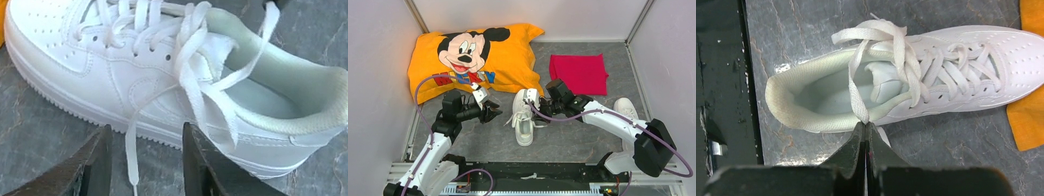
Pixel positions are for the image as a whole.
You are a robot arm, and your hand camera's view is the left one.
How distant is the shoe at (128, 61) from the gripper fingertips? Round it.
Answer:
5 inches.
